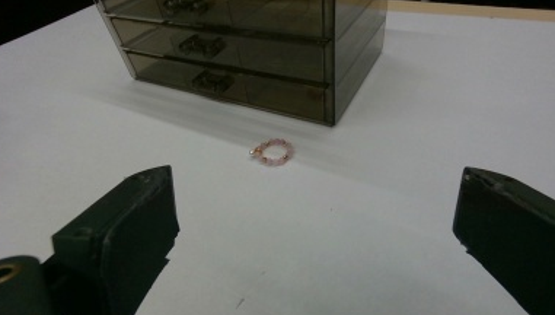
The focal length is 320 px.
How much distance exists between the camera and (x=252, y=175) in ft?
0.73

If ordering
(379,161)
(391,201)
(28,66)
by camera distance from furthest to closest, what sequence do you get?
(28,66) > (379,161) > (391,201)

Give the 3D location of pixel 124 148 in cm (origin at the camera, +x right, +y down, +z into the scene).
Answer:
(-12.6, -0.8, 26.4)

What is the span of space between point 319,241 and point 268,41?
140 millimetres

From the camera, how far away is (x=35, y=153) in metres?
0.27

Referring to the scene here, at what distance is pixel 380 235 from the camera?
0.18 metres

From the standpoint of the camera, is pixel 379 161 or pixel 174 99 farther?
pixel 174 99

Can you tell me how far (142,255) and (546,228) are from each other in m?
0.09

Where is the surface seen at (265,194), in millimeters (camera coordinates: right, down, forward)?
(-7, 25, 210)

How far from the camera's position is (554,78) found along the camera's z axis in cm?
25.8

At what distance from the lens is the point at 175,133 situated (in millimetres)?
269

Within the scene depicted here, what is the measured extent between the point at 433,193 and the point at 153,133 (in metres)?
0.22

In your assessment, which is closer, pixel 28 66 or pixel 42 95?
pixel 42 95

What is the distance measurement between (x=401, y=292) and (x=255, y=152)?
135 millimetres

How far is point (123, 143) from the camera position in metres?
0.27

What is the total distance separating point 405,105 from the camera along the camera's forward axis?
256 mm

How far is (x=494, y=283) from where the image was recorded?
152 millimetres
